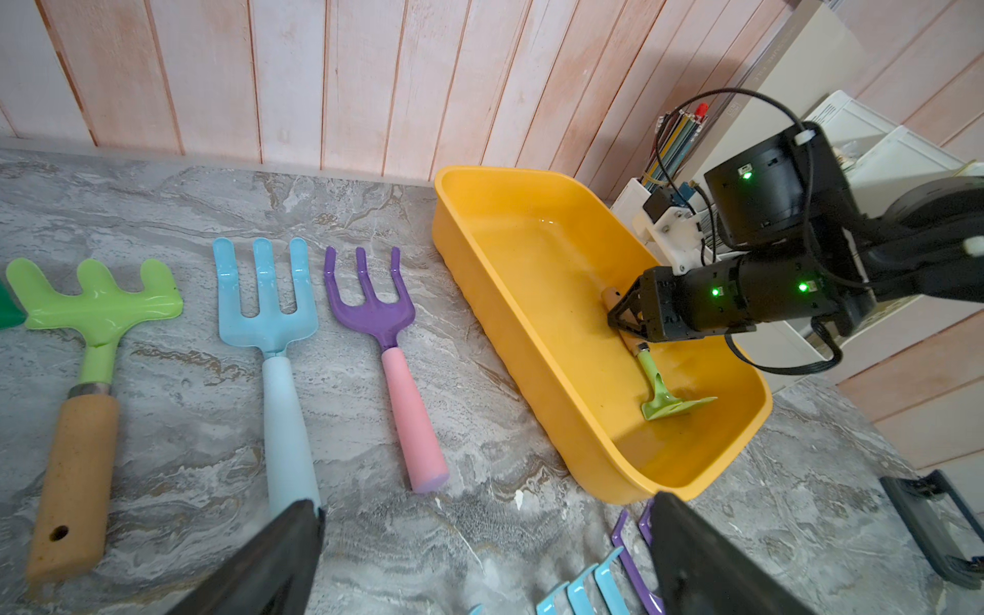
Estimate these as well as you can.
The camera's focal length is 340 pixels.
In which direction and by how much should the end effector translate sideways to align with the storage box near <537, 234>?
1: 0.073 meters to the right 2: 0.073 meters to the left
1
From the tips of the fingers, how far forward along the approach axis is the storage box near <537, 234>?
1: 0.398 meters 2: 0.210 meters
1
